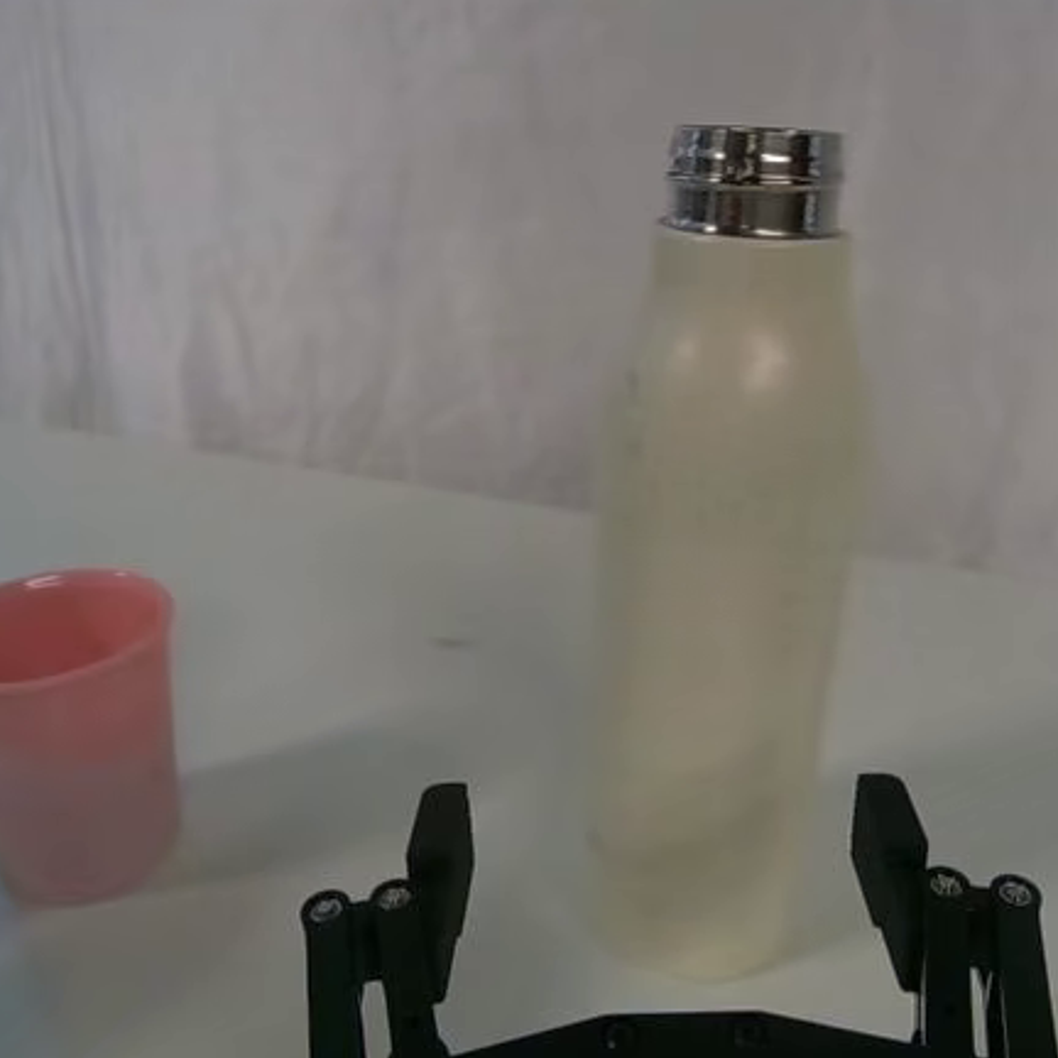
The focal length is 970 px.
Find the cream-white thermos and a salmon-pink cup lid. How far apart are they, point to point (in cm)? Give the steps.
Cream-white thermos: pixel (728, 603), depth: about 22.4 cm
Salmon-pink cup lid: pixel (50, 733), depth: about 26.0 cm
Offset across the image: about 18.4 cm
Depth offset = 26.0 - 22.4 = 3.6 cm
Straight-line distance = sqrt(offset across the image^2 + depth offset^2) = sqrt(18.4^2 + 3.6^2) = 18.7 cm
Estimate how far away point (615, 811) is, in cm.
25.5
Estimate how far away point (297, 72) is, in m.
0.604
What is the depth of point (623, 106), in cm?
55.1
